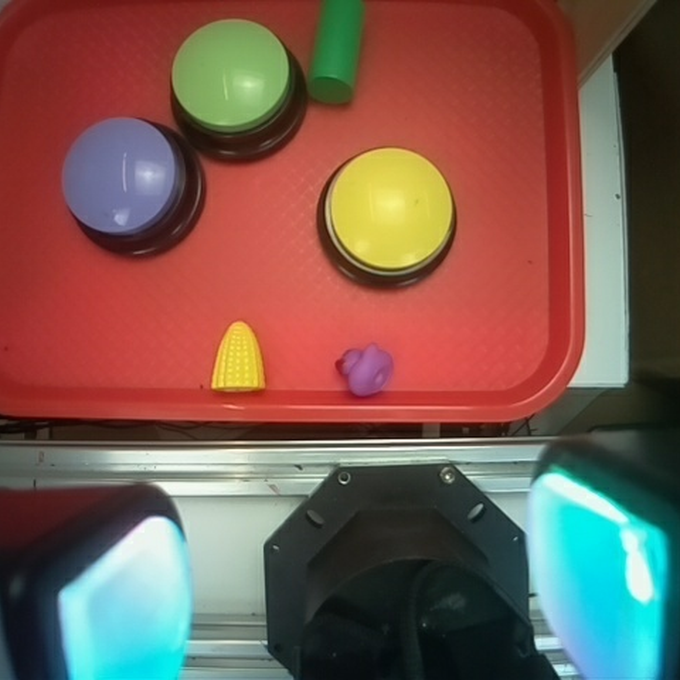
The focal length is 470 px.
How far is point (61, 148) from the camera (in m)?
0.298
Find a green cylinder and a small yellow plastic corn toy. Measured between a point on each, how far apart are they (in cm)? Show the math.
Green cylinder: at (336, 50), depth ~ 28.0 cm
Small yellow plastic corn toy: at (237, 357), depth ~ 27.4 cm
Offset in the image plane ~ 19.7 cm
Depth offset = 28.0 - 27.4 = 0.6 cm
Distance = sqrt(offset in the image plane**2 + depth offset**2) = sqrt(19.7**2 + 0.6**2) = 19.7 cm
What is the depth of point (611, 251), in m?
0.318
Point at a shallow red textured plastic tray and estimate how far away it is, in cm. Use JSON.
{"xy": [524, 183], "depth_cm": 30.8}
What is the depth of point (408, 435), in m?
0.293
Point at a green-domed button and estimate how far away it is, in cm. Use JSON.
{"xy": [231, 80], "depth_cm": 26.7}
